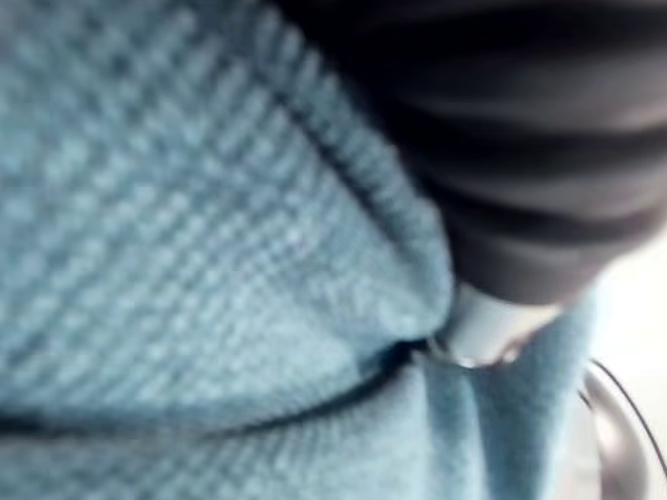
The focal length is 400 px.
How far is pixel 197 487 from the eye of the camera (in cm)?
5.9

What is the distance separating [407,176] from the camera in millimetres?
69

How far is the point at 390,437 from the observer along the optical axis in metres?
0.095

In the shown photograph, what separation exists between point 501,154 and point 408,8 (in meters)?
0.025

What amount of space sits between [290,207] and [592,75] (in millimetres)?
40

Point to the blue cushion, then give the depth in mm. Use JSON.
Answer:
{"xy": [120, 265], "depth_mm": 51}

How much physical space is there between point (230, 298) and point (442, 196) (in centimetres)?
4.5

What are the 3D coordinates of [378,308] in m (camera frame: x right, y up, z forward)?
(0.010, -0.013, 0.088)

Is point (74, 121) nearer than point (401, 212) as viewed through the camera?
Yes

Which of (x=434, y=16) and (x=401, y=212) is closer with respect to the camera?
(x=434, y=16)

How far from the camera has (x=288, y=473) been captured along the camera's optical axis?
74mm

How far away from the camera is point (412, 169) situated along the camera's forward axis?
71 mm

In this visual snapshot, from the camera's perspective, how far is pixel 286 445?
75 millimetres

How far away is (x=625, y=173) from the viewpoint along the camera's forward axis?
0.218 feet

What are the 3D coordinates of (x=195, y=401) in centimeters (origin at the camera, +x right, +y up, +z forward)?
(-2.2, -2.4, 6.3)

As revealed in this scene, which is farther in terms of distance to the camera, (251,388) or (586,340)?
(586,340)

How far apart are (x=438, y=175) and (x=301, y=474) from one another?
0.202 feet

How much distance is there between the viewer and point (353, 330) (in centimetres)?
8.7
